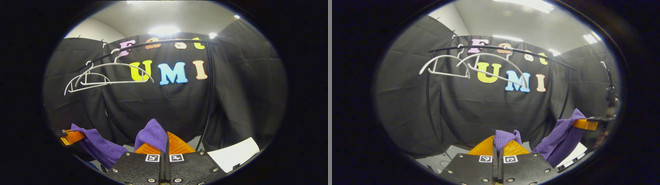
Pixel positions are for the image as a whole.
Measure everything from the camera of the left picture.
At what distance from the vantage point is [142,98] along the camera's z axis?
0.990 m

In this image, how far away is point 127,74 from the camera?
3.353ft

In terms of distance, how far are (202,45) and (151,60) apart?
0.848 meters

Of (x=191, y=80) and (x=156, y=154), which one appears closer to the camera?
(x=156, y=154)

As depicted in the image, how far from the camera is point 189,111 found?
1.019 meters

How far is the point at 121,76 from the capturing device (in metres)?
1.021

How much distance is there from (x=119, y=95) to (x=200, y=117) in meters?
1.184

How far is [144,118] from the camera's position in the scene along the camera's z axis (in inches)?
38.75

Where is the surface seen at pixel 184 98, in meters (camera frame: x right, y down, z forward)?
(0.251, 0.051, 1.004)

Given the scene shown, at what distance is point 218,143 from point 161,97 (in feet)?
3.659

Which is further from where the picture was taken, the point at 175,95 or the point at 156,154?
the point at 175,95

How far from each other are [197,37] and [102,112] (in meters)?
1.923

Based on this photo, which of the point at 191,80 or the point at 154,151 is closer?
the point at 154,151

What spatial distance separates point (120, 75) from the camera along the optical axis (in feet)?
3.347

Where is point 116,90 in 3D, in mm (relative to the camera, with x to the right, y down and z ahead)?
(-636, -59, 967)

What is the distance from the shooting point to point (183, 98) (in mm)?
1003

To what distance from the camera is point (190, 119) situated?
1.035m
